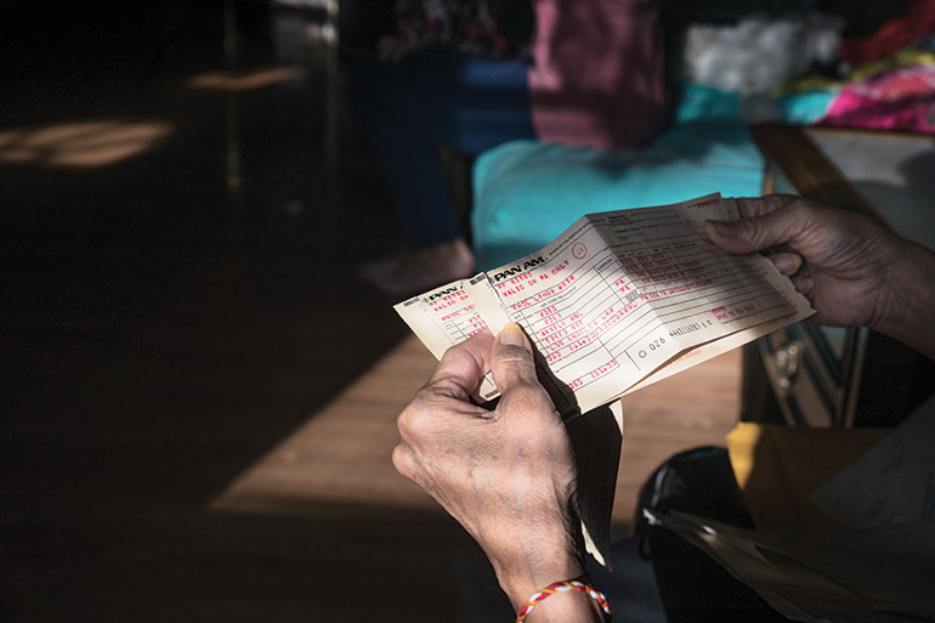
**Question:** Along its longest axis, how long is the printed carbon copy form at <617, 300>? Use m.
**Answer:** 0.200 m

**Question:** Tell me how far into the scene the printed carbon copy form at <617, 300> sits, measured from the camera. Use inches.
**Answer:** 25.3 in

